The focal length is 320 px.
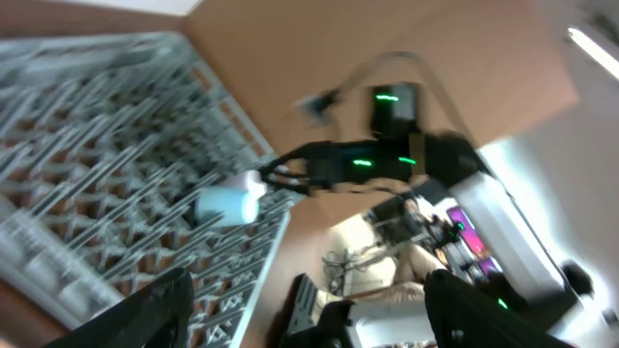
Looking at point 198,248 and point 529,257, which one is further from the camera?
point 198,248

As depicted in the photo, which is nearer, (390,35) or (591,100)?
(390,35)

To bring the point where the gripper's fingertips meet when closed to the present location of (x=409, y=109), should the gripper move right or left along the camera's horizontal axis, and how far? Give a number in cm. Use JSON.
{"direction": "right", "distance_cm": 12.3}

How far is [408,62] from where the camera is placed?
2.796ft

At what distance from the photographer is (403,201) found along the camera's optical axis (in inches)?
138.04

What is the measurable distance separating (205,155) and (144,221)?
0.225 meters

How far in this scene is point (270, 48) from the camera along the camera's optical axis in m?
0.907

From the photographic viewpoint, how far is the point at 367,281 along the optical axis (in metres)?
3.111

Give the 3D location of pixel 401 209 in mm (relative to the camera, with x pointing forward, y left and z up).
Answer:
(3500, -1002, -386)

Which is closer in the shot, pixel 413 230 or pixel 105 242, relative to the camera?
pixel 105 242

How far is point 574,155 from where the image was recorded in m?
3.498

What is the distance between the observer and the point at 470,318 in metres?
0.073

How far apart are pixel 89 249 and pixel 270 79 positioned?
68.7 cm

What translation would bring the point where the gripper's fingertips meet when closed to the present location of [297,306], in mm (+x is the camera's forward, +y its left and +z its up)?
(571, 30, -248)

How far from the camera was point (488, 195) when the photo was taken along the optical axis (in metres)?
0.386

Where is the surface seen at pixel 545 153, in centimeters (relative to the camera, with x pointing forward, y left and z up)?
(355.6, -267.6, 24.5)

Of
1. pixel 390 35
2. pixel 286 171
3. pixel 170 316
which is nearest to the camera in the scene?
pixel 170 316

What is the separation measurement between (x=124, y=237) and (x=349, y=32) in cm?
72.9

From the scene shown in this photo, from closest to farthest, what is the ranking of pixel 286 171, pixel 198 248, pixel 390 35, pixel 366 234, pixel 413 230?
1. pixel 286 171
2. pixel 198 248
3. pixel 390 35
4. pixel 413 230
5. pixel 366 234

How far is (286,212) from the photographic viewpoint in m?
0.785

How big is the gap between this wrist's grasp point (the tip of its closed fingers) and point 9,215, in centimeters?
32.5

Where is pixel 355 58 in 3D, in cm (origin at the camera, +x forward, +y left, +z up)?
(87.6, -12.2, 32.5)

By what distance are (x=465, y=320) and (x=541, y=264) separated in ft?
1.372

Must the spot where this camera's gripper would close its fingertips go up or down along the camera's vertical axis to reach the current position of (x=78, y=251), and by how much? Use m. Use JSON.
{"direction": "down", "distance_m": 0.060}

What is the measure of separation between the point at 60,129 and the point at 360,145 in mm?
417

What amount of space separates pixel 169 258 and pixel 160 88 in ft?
1.168

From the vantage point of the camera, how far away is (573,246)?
3.840 meters
